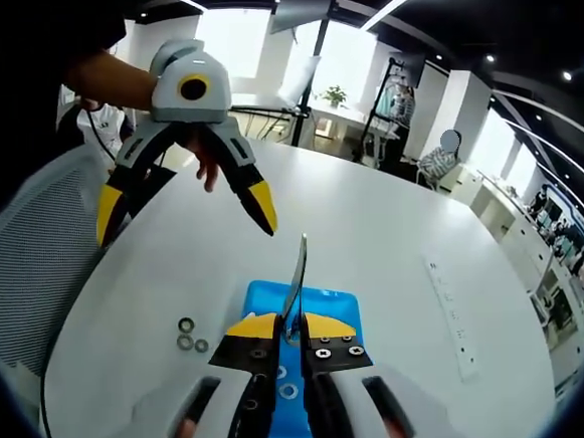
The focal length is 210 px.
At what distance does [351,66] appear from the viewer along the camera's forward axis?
2.970 meters

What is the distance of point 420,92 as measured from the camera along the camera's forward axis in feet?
9.529

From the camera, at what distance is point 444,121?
115.25 inches

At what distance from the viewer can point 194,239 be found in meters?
0.305

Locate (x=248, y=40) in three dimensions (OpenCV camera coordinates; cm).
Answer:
(-66.5, -274.2, 235.6)

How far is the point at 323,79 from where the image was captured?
291.4 cm

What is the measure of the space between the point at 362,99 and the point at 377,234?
3.757 m

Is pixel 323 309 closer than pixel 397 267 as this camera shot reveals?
Yes

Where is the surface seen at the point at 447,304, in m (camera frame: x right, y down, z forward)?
(0.295, 0.163, 0.298)

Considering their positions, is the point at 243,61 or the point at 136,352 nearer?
the point at 136,352

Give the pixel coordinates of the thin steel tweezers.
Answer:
(299, 267)

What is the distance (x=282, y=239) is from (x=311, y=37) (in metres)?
1.138

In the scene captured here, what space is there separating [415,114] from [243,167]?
423.6cm

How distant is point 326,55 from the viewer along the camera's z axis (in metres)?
2.879

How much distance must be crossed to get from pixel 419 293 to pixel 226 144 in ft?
1.234

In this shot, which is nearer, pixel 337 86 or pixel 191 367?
pixel 191 367

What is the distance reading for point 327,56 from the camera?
113.64 inches

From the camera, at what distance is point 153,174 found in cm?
76.8
